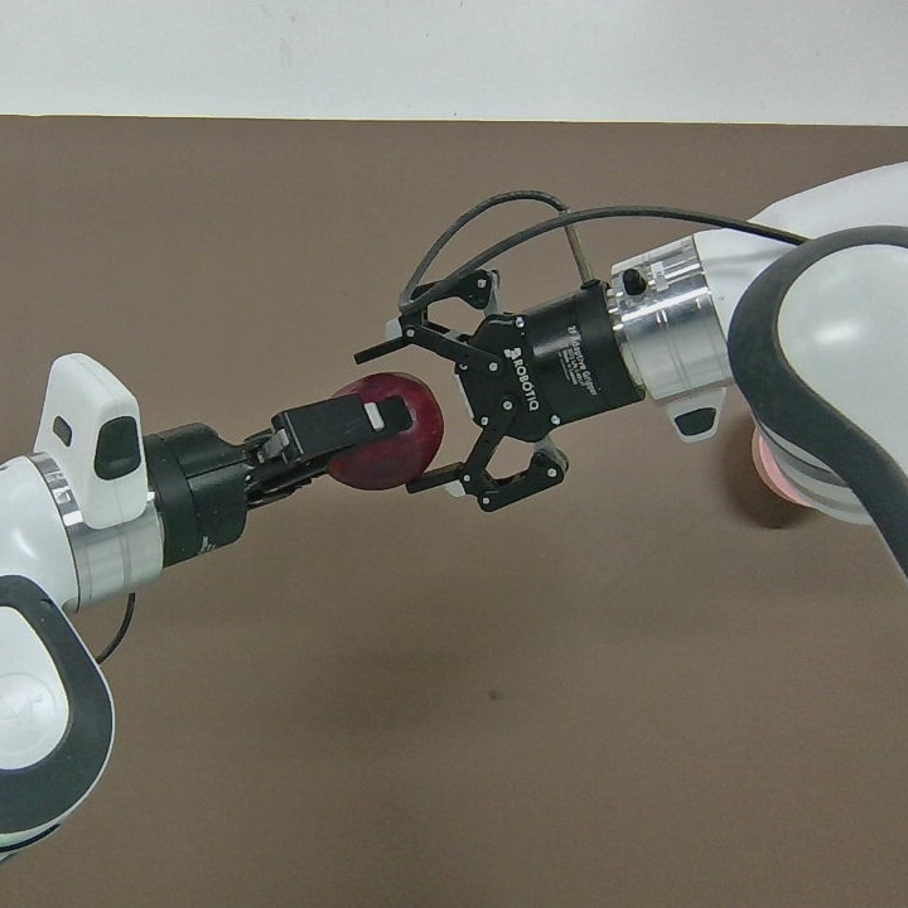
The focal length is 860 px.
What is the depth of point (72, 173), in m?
0.923
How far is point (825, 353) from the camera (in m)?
0.338
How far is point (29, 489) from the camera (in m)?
0.431
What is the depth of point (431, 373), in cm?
89.2
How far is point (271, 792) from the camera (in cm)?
83.4
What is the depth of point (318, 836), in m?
0.827
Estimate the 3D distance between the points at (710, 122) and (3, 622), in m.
0.887
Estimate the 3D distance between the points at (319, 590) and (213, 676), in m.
0.134
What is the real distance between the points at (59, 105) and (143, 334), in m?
0.274
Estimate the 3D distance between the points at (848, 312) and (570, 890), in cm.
67.9
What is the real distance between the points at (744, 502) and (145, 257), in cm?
66.7
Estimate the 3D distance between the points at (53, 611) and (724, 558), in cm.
69.5
